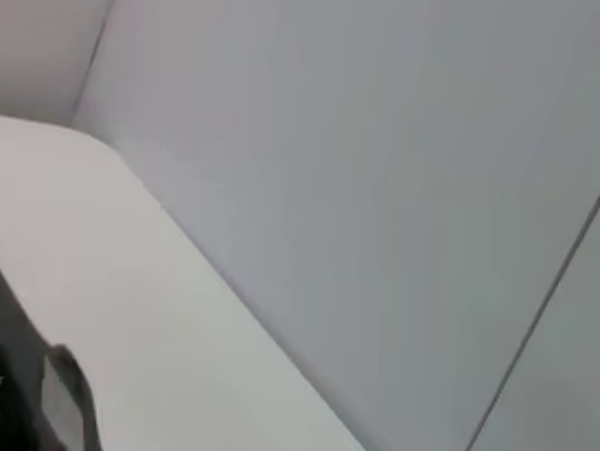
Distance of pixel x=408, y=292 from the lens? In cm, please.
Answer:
60.8 cm
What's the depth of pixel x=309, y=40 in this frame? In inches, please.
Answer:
27.5 in
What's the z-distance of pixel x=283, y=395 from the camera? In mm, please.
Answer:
637 mm
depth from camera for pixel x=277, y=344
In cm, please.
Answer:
68.7 cm
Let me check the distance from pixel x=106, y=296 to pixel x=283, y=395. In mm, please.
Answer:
101 mm
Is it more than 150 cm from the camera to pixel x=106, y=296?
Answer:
no
